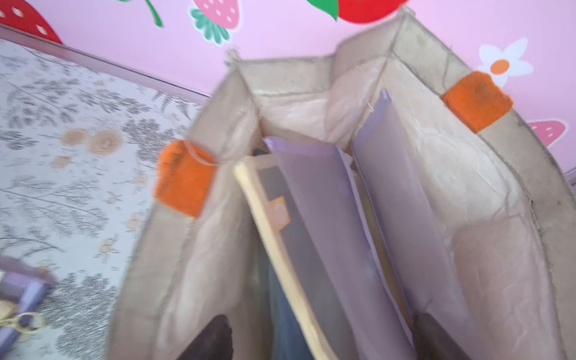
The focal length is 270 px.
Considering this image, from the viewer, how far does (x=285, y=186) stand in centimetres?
21.2

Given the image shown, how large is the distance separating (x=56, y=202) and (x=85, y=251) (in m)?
0.08

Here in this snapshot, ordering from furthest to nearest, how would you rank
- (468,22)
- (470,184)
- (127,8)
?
(127,8) > (468,22) > (470,184)

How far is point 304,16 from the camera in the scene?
32.6cm

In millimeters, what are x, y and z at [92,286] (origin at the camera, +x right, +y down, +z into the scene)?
(-216, 112, 336)

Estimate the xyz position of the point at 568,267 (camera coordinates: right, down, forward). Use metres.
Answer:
(0.173, 0.051, 0.149)

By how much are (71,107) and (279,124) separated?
0.38 m

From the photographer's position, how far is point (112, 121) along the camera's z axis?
0.44m

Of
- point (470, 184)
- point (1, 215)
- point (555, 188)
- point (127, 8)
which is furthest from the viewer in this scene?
point (127, 8)

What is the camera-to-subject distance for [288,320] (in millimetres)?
202

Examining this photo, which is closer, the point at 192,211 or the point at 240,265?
the point at 192,211

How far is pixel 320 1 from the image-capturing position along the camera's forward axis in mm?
306

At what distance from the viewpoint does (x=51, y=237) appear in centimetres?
35.8

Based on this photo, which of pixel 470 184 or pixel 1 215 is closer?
pixel 470 184

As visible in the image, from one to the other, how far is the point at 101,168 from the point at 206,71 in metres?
0.20

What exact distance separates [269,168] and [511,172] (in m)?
0.18

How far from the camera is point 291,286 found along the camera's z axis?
0.19 m

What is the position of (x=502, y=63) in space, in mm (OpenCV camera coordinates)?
(244, -123, 280)

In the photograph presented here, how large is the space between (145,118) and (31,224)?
182 mm

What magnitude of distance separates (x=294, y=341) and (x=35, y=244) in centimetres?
33.4

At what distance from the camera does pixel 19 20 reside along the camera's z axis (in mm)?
510

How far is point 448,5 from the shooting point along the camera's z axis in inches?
10.21

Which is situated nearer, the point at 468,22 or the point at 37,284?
the point at 468,22
